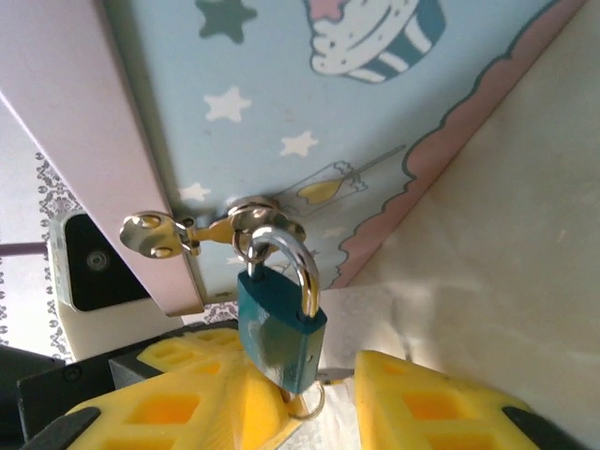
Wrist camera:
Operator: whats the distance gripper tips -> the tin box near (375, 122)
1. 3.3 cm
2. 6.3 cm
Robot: 2
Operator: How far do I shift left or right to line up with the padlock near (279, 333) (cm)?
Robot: 0.5 cm left
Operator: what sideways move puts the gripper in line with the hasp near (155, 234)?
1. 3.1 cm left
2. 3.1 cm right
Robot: 1
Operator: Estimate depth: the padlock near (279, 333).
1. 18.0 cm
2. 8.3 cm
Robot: 2
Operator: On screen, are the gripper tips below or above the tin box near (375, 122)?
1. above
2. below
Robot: 2
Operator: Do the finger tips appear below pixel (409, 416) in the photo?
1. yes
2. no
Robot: 2
